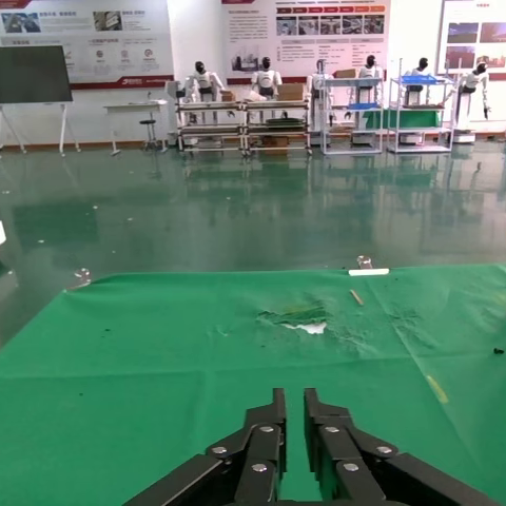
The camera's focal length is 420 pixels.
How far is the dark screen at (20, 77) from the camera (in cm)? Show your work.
True size ≈ 64.8 cm
Endpoints: (19, 47), (21, 103)
Size in pixels = √((21 - 19)² + (103 - 47)²) = 56 px
Distance = focal length × true size / size in pixels = 420 × 64.8 / 56 = 486.0 cm
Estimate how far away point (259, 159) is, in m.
4.964
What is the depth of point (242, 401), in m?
0.445
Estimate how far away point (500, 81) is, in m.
5.389
